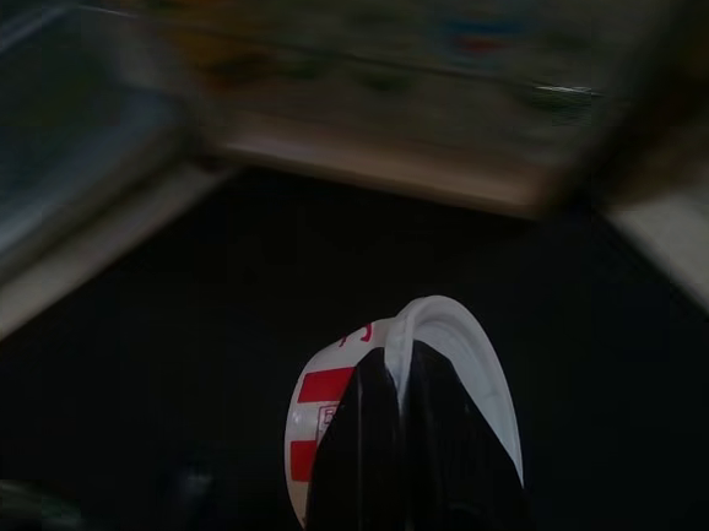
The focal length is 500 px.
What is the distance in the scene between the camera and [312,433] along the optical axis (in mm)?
123

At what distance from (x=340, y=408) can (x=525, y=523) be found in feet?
0.109

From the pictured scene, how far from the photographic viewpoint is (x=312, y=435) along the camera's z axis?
123mm

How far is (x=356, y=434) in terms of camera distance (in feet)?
0.259

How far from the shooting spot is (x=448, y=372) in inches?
3.63

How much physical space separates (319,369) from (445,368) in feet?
0.170

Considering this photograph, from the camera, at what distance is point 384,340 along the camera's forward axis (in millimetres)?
112

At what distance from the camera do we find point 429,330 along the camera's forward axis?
0.139 meters

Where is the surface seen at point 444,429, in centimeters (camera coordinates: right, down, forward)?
(1.4, 2.6, 7.8)

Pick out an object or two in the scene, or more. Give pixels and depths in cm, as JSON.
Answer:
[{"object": "red-and-white tub", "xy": [307, 422], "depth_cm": 12.8}]

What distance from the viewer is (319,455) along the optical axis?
79mm

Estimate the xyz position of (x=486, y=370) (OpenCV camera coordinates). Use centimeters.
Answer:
(4.2, 3.4, 16.1)

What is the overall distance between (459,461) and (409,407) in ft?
0.054

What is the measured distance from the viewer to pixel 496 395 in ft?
0.530
